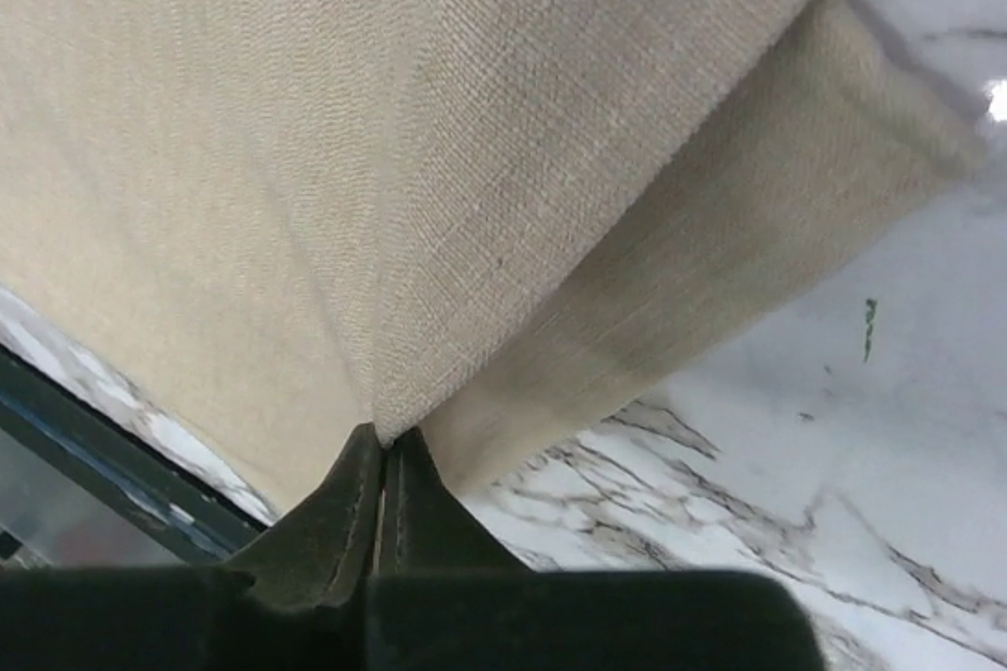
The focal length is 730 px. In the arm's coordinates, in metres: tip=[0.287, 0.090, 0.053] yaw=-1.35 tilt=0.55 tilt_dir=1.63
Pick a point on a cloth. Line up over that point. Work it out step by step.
Cloth: at (291, 152)
Going straight down, the gripper lands at: (413, 413)
Gap right in the image ≈ -0.049 m
Gap up in the image ≈ 0.034 m
Image right, in the arm's axes = (cos(yaw), sin(yaw)) = (cos(-1.35), sin(-1.35)) = (0.219, -0.976)
Image up, in the arm's axes = (-sin(yaw), cos(yaw)) = (0.976, 0.219)
Move = gap right × image right + gap up × image up = -0.049 × (0.219, -0.976) + 0.034 × (0.976, 0.219) = (0.022, 0.055) m
Goal = tip + move = (0.287, 0.090) + (0.022, 0.055) = (0.309, 0.145) m
Distance to move = √(0.022² + 0.055²) = 0.059 m
Lined up before the move (within 0.02 m)? 0.059 ≥ 0.02, so no
